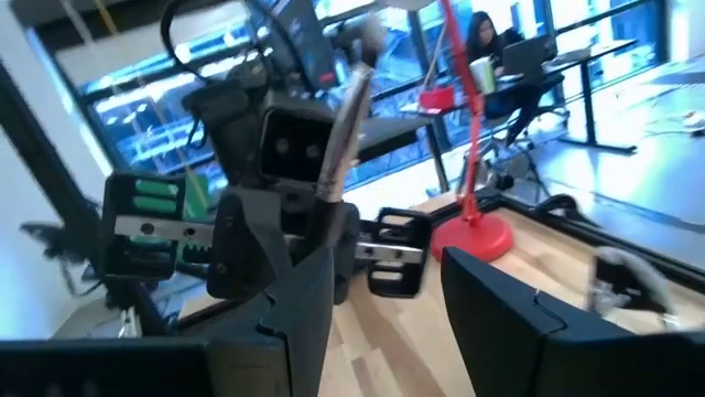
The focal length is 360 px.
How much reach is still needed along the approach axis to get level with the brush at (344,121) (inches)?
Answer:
The approach depth from the fingertips to the brush at (344,121) is about 3.2 inches.
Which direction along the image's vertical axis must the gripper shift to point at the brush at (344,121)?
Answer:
In the gripper's camera frame, the direction toward the brush at (344,121) is up.
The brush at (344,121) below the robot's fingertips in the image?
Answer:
No.
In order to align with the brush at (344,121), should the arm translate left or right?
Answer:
Compared with the jaws, the brush at (344,121) is off to the left.
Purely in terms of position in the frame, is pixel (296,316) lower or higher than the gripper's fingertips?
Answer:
Pixel (296,316) is lower in the frame.
